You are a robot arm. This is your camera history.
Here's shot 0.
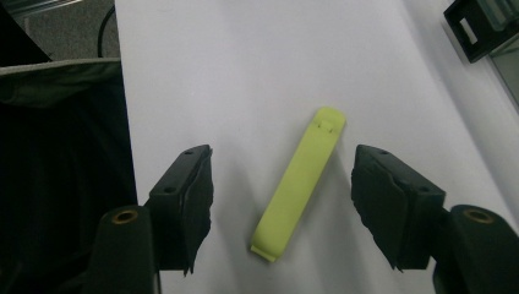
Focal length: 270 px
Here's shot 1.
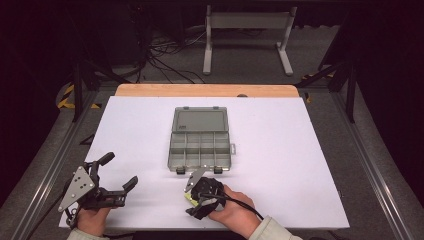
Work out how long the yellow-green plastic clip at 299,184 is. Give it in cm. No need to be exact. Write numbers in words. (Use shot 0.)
seven centimetres
